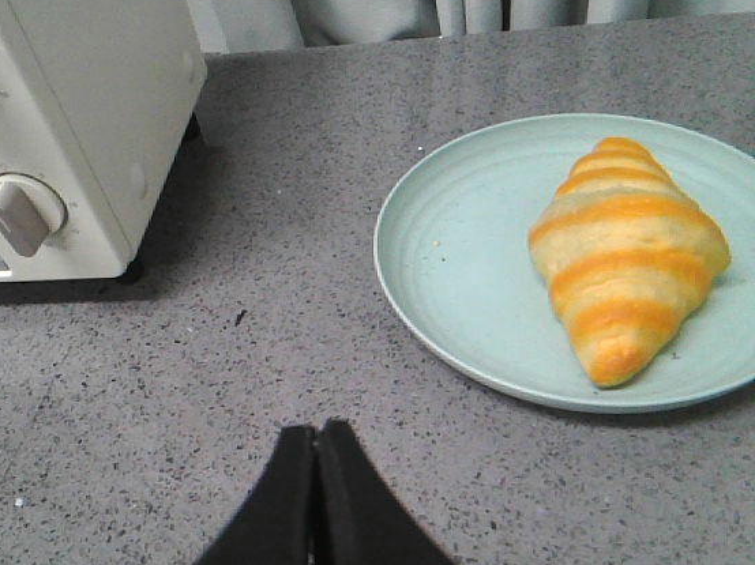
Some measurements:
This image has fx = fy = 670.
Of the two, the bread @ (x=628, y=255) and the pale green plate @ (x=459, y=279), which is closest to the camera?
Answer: The bread
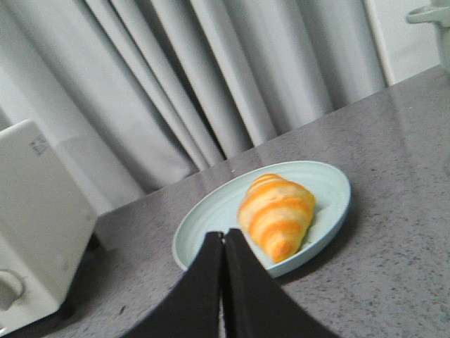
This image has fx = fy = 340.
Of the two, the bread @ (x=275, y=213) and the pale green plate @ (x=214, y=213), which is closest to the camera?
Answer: The bread
